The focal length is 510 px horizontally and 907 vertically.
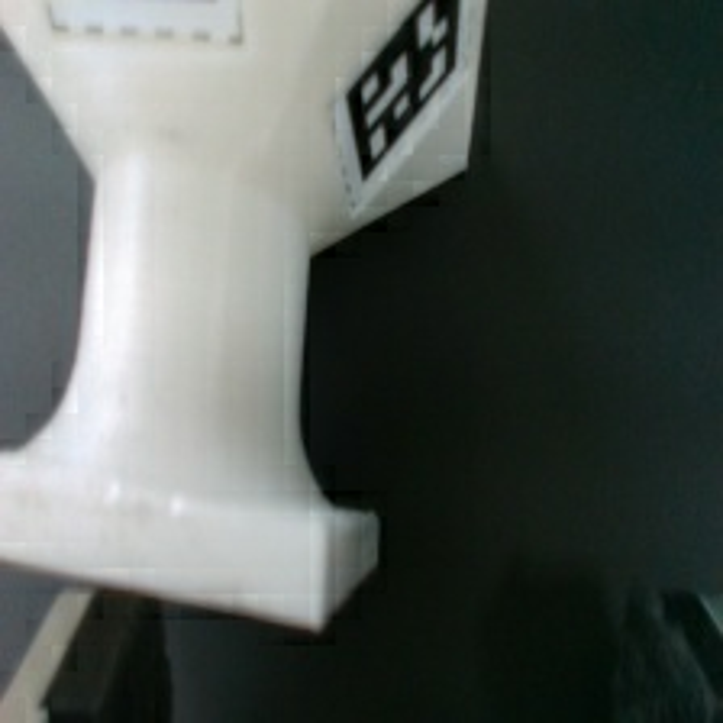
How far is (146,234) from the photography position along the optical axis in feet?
0.247

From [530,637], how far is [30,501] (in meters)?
0.086

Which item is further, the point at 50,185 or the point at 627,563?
the point at 50,185

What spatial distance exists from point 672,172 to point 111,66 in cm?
12.0

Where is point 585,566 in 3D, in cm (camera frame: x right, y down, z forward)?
(4.4, 2.4, 10.3)

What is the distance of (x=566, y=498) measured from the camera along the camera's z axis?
4.18 inches

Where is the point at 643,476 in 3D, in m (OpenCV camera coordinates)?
(0.057, 0.014, 0.106)

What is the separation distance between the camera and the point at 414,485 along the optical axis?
11.0 cm

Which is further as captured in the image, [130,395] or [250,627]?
[250,627]

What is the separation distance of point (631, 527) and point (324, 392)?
66 millimetres

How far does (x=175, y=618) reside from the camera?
0.109 m

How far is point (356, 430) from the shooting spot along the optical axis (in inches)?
4.49

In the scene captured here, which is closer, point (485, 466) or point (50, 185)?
point (485, 466)

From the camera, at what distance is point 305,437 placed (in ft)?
0.377

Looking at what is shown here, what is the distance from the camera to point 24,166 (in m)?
0.142

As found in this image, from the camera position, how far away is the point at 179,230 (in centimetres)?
7.6

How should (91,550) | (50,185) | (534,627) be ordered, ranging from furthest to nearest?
(50,185) > (534,627) > (91,550)

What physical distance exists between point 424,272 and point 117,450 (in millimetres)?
74

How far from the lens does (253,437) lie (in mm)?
73

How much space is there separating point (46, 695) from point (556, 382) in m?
0.097

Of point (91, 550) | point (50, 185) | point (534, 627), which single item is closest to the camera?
point (91, 550)

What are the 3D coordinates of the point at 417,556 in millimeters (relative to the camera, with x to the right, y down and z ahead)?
(11, 24, 107)

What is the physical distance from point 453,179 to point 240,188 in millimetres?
62
